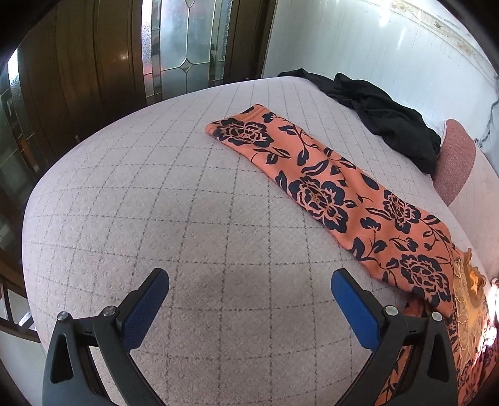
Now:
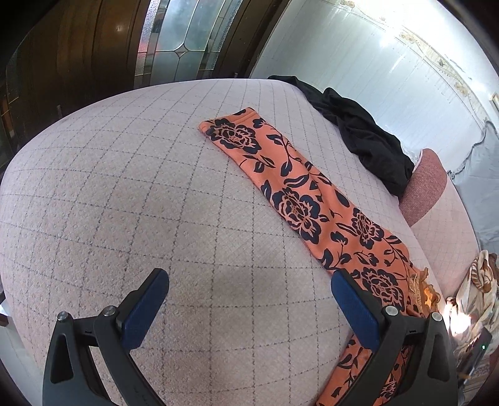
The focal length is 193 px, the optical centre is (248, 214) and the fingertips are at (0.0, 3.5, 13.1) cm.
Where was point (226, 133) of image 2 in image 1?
[235, 131]
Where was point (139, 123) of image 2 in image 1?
[147, 136]
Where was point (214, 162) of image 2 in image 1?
[224, 161]
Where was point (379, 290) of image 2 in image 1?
[421, 279]
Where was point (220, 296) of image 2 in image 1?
[232, 298]
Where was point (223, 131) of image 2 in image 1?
[231, 130]
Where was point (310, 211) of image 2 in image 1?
[334, 197]
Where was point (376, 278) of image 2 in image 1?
[417, 265]
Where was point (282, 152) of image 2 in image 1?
[297, 142]
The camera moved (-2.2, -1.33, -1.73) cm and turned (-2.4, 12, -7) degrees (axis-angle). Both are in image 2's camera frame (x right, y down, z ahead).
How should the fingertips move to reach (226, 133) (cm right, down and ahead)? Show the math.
Same point in image 1: (235, 131)
Lens distortion: small
Corrected for the turn = (235, 131) rotated by (2.4, -12, 7) degrees = (204, 115)
Shift in x = 204 - 226 = -22 px
Pixels from centre = 204 - 248 = -44 px
Depth = (focal length * move right - pixels from centre * move ahead) / shift = (193 * (-2.2) - (-44) * (-1.73)) / (-22) = (-424.6 - 76.12) / (-22) = -500.72 / (-22) = 22.8 cm
Right of the camera: about -2.7 cm
Down from the camera: about -10.2 cm
Offset = (right, down, depth) - fingertips = (-2.7, -10.2, 22.8) - (0.0, 3.5, 13.1) = (-2.7, -13.7, 9.7) cm
Between the fingers? no
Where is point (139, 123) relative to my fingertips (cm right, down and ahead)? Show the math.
Same point in image 1: (147, 136)
Lens distortion: too large to triangulate
Depth: about 19.6 cm
Right of the camera: about -13.8 cm
Down from the camera: about -11.5 cm
Offset = (right, down, depth) - fingertips = (-13.8, -11.5, 19.6) - (0.0, 3.5, 13.1) = (-13.8, -15.0, 6.5) cm
Between the fingers? no
